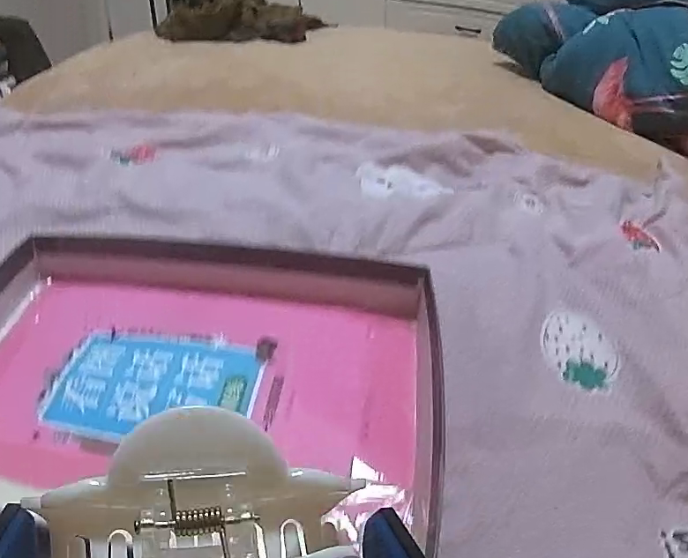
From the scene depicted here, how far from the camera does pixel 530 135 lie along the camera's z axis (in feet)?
2.60

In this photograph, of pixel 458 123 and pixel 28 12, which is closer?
pixel 458 123

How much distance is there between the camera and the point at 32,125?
65.2 cm

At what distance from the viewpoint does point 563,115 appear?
94.3cm

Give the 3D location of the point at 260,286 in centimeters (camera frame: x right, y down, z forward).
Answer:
(-5.9, 0.5, 38.0)

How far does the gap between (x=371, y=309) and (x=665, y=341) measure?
9.29 inches

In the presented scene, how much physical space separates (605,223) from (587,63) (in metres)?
0.67

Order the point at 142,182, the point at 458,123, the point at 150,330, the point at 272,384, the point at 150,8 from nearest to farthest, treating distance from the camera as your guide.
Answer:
the point at 272,384 → the point at 150,330 → the point at 142,182 → the point at 458,123 → the point at 150,8

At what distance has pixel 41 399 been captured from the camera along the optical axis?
0.28 meters

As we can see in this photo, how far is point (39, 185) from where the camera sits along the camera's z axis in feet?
1.64

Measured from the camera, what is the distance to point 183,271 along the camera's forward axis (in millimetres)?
380

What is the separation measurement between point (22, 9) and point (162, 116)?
243.2 cm

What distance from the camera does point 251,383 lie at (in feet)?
1.02

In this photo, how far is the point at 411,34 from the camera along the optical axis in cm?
153.0

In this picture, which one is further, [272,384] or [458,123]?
[458,123]

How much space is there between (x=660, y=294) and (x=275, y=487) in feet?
1.45

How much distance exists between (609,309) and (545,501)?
7.55 inches

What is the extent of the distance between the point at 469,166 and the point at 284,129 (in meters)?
0.22

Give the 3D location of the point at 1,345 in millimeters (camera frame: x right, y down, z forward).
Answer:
(-235, 40, 318)

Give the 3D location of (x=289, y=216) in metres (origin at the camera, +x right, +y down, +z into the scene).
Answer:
(-0.045, -0.053, 0.460)

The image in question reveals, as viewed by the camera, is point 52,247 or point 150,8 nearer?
point 52,247

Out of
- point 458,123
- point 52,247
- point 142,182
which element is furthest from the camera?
point 458,123

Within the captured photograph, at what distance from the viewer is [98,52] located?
1.24 metres
